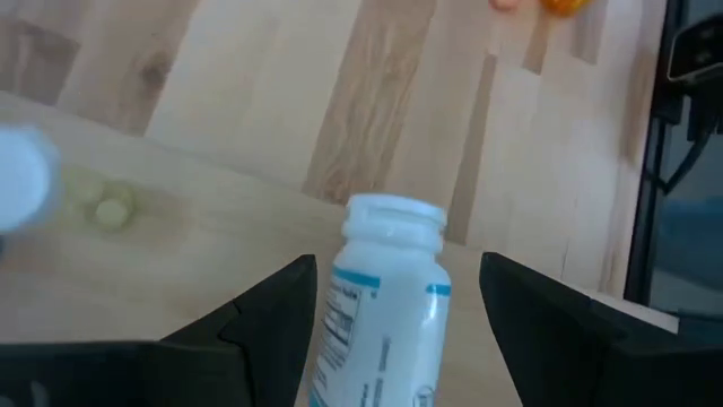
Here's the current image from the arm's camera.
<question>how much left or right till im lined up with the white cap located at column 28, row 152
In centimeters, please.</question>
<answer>Looks like 9.3cm left.</answer>
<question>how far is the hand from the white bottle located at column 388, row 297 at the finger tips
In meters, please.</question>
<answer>About 0.013m.</answer>
